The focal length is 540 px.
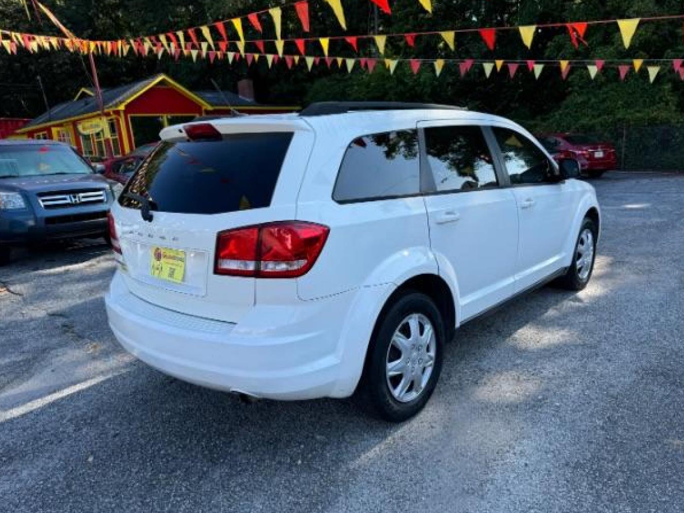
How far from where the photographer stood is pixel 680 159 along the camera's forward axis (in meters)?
17.5

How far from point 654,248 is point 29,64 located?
165 ft

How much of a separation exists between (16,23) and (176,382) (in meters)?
45.5

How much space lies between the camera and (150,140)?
28.2m

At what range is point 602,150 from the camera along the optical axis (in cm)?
1620

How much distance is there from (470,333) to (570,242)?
4.50 feet

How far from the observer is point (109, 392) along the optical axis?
3696 mm

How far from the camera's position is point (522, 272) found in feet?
13.7

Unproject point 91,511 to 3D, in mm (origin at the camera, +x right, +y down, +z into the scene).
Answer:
(-1173, 1192, 2522)

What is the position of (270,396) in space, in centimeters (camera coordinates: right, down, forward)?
(-34, 67, 255)

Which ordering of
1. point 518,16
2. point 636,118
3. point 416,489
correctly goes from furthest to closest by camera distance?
point 518,16
point 636,118
point 416,489

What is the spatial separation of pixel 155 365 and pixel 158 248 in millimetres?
629

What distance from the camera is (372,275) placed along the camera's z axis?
109 inches

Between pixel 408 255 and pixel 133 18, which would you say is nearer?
pixel 408 255

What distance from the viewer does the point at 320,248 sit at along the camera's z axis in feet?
8.30

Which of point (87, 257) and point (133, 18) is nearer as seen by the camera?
point (87, 257)

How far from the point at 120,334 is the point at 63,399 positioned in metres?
0.89

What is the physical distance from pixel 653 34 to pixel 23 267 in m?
20.4

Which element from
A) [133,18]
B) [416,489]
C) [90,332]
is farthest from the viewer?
[133,18]

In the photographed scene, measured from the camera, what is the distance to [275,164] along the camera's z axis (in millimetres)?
2646

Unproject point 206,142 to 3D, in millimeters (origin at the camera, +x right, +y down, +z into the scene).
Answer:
(-756, -638, 3011)

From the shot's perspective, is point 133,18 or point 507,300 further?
point 133,18

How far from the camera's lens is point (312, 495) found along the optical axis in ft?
8.37
